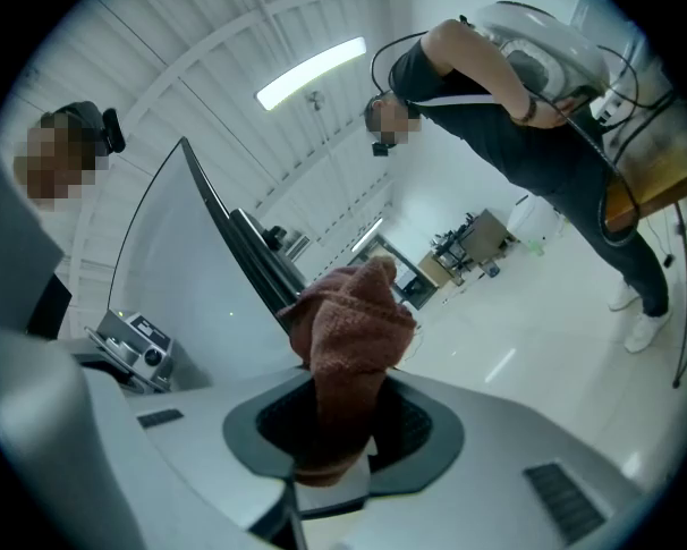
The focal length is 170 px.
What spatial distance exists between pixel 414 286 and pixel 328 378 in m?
5.028

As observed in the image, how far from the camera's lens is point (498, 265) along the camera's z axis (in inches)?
79.70

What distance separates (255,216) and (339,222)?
6.588 feet

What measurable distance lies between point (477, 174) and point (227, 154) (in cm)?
309.5

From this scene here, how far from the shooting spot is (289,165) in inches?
74.57

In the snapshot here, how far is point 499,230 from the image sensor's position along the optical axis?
2076 mm

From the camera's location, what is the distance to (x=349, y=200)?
339.3 centimetres

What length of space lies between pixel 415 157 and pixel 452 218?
1.395 m

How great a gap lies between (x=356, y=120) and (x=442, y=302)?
3597mm

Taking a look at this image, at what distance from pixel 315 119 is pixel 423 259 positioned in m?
3.925

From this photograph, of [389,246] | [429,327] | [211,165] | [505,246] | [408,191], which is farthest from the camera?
[389,246]

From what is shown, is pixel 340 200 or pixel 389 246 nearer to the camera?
pixel 340 200

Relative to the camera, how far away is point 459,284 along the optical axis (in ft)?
10.254

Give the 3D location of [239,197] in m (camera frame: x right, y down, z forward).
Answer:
(-1.216, -0.906, 1.739)

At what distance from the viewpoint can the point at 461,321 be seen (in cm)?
191.8

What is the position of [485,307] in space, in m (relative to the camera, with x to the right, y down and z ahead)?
(1.655, 0.379, 1.626)

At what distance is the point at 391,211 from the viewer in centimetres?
465.5

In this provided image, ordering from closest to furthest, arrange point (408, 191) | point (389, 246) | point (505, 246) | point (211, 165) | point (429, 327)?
point (211, 165)
point (505, 246)
point (429, 327)
point (408, 191)
point (389, 246)

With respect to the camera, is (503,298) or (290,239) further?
(290,239)

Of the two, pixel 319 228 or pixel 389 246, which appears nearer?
pixel 319 228

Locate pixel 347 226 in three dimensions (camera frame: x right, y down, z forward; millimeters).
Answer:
(87, -1094, 3751)

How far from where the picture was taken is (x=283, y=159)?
177.7cm

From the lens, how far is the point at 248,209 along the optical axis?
194.4 cm
